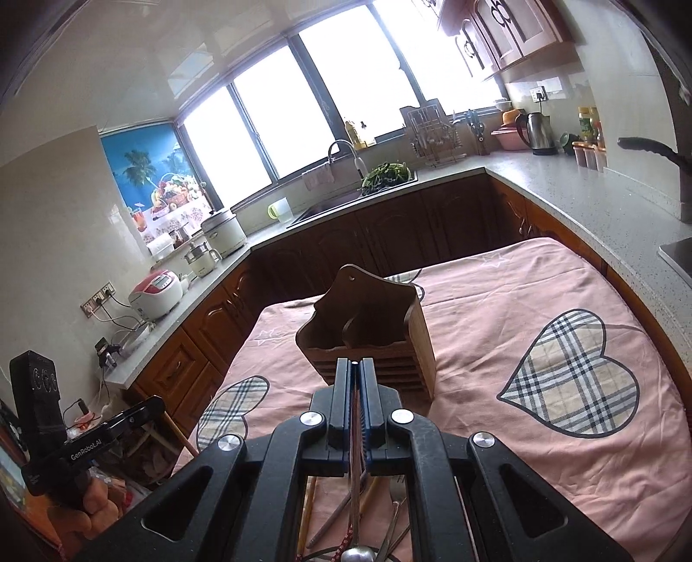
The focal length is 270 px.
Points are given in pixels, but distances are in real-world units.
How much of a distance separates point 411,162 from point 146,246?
1.858 m

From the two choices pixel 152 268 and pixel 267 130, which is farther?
pixel 267 130

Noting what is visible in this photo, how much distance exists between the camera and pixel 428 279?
55.4 centimetres

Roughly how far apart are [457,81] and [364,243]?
4.688 feet

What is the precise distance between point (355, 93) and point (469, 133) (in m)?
0.896

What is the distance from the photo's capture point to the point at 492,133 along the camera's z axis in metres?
1.226

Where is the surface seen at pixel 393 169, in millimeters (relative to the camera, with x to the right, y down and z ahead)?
(235, -720, 1382)

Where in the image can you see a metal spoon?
(356, 497)

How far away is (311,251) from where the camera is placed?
1.509 meters

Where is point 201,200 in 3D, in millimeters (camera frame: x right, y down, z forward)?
(-1383, -885, 2060)

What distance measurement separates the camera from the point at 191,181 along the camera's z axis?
1951 mm

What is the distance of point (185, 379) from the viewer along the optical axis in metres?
0.979

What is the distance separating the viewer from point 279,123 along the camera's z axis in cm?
176.5

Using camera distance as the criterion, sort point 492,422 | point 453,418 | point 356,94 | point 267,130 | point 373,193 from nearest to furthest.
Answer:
point 492,422 < point 453,418 < point 373,193 < point 356,94 < point 267,130

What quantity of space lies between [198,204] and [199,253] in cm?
91.0

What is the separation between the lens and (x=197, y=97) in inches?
62.53

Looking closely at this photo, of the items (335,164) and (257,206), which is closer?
(335,164)

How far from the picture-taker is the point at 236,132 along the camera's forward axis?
182.5 centimetres
